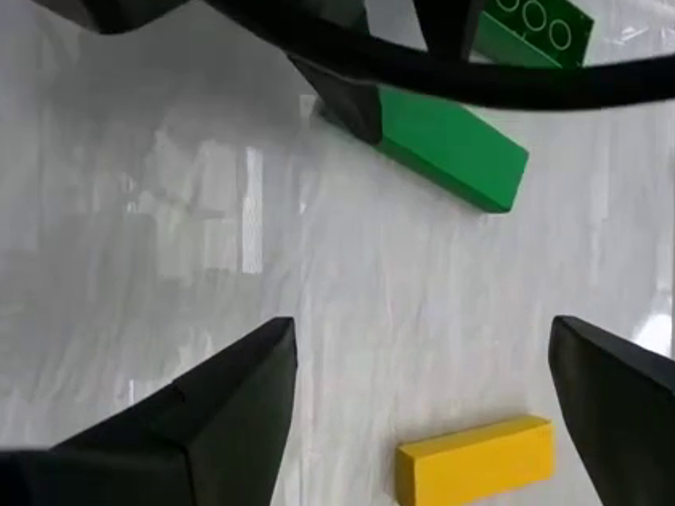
What's the z-distance of the yellow bar at (476, 460) from the camera, in meters? Answer: 0.221
Could you tell me whether the yellow bar at (476, 460) would fit into a gap 0.01 m wide? Reply YES or NO. Answer: NO
For this image, determine the depth of the smooth green bar at (450, 148). Measure in meters. Answer: 0.214
